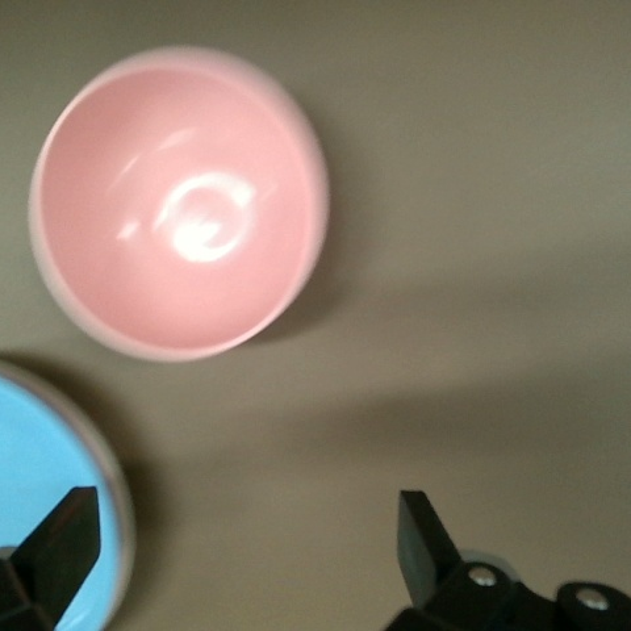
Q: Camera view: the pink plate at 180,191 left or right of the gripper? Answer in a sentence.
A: Relative to the gripper, the pink plate at 180,191 is on the left.
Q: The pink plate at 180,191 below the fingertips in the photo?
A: No.
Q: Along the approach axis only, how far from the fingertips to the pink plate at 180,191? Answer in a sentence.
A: Looking down the gripper's axis, the fingertips are behind the pink plate at 180,191 by 0.115 metres.
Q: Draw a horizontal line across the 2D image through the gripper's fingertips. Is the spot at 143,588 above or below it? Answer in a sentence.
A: In the 2D image, the spot at 143,588 is below the gripper's fingertips.
